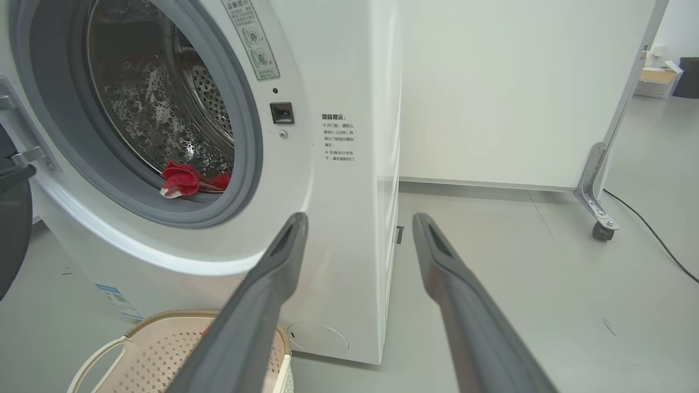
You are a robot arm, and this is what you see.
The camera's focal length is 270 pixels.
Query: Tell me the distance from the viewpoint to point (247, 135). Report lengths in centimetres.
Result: about 28.8 centimetres
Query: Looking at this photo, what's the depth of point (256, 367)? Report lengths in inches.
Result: about 2.4 inches
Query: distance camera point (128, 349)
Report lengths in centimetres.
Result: about 42.3 centimetres
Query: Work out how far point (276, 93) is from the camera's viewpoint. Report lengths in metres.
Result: about 0.260 metres
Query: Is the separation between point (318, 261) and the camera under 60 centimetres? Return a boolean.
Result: true
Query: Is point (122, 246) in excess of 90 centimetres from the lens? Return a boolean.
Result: false
